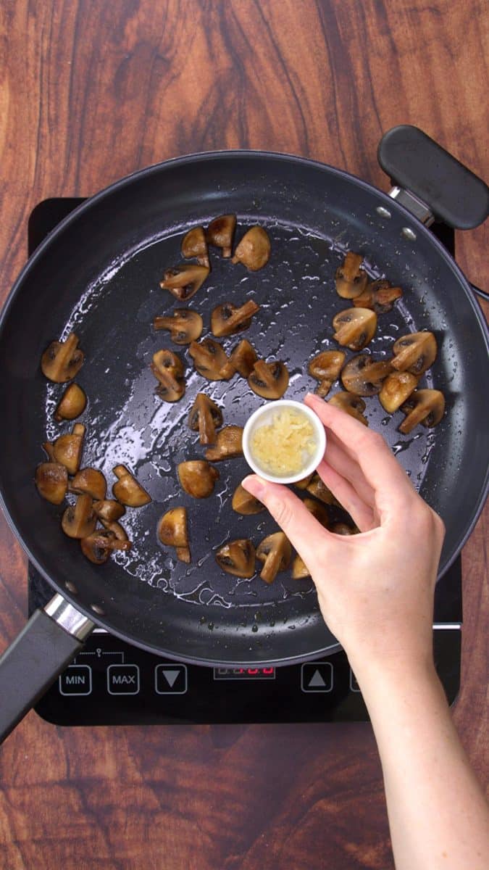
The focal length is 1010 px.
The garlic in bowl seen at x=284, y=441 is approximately 5 centimeters in width.
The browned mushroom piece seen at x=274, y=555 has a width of 2 centimeters.
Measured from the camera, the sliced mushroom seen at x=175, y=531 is 67 centimeters away.
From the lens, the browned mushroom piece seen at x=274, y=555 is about 67 centimeters away.
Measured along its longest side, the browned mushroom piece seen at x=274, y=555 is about 3 centimeters.
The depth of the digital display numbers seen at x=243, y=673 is 67 centimeters.
